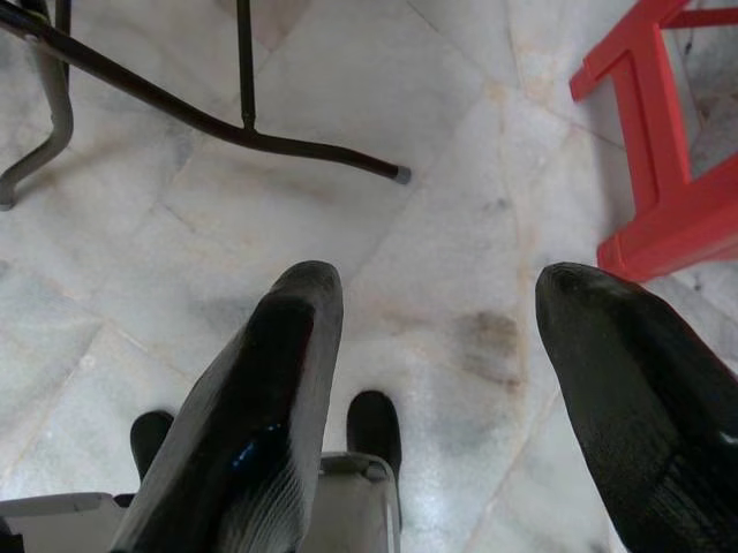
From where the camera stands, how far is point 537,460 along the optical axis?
2.041 ft

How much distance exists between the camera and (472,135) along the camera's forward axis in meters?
0.717

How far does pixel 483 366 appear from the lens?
649mm

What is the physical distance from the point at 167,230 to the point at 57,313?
0.667ft

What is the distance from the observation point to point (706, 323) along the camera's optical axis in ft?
2.128

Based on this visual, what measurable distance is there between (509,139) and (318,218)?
12.49 inches

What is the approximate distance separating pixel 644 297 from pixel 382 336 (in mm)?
600

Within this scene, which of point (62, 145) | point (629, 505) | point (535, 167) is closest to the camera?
point (629, 505)

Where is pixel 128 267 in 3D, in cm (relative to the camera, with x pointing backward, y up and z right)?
(-70.0, -0.1, -35.8)

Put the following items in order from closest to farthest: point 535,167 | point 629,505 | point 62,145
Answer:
point 629,505 → point 62,145 → point 535,167

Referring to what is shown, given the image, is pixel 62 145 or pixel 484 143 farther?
pixel 484 143

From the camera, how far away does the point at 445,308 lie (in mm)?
667

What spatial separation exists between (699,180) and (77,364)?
0.833 meters

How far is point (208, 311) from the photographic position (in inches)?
26.77

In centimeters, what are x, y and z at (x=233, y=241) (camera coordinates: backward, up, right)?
(-69.9, 3.9, -19.9)

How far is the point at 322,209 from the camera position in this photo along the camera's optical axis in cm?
70.4

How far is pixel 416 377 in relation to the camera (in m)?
0.651

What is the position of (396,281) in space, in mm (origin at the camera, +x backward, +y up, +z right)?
(-678, -21, 44)

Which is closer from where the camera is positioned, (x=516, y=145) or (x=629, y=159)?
(x=629, y=159)

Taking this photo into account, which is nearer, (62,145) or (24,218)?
(62,145)

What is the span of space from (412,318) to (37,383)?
0.552 meters

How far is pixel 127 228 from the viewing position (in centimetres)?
71.2

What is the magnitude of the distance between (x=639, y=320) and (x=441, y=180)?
2.153 ft
